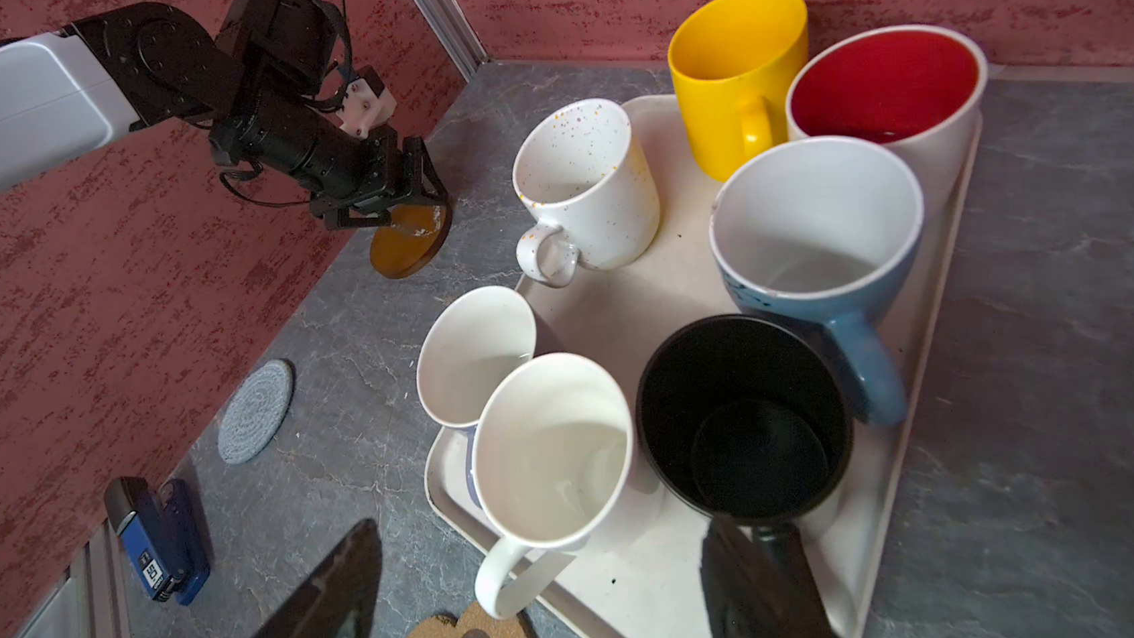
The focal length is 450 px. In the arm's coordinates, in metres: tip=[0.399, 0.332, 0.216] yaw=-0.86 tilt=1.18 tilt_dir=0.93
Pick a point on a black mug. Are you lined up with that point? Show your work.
Black mug: at (745, 430)
Where the gripper would land if lowered straight down: (711, 611)
Error right in the image: about 0.040 m
Error up in the image: about 0.079 m
Image right, in the arm's axes = (cos(yaw), sin(yaw)) = (cos(-0.86), sin(-0.86)) = (0.652, -0.758)
Image up, in the arm's axes = (-sin(yaw), cos(yaw)) = (0.758, 0.652)
Move = error right * image right + error up * image up = 0.040 * (0.652, -0.758) + 0.079 * (0.758, 0.652) = (0.086, 0.021) m
Target = tip + move = (0.399, 0.332) + (0.086, 0.021) = (0.485, 0.353) m
Length of the move = sqrt(0.086^2 + 0.021^2) = 0.089 m
Lined up (within 0.02 m)? 0.089 >= 0.02, so no
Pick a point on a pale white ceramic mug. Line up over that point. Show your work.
Pale white ceramic mug: at (893, 87)
Where the gripper would land if lowered straight down: (711, 611)
Error right in the image: about 0.172 m
Error up in the image: about 0.231 m
Image right, in the arm's axes = (cos(yaw), sin(yaw)) = (cos(-0.86), sin(-0.86)) = (0.652, -0.758)
Image up, in the arm's axes = (-sin(yaw), cos(yaw)) = (0.758, 0.652)
Move = error right * image right + error up * image up = 0.172 * (0.652, -0.758) + 0.231 * (0.758, 0.652) = (0.287, 0.020) m
Target = tip + move = (0.399, 0.332) + (0.287, 0.020) = (0.686, 0.352) m
Length of the move = sqrt(0.287^2 + 0.020^2) = 0.288 m
Lined up before moving (within 0.02 m)? 0.288 >= 0.02, so no
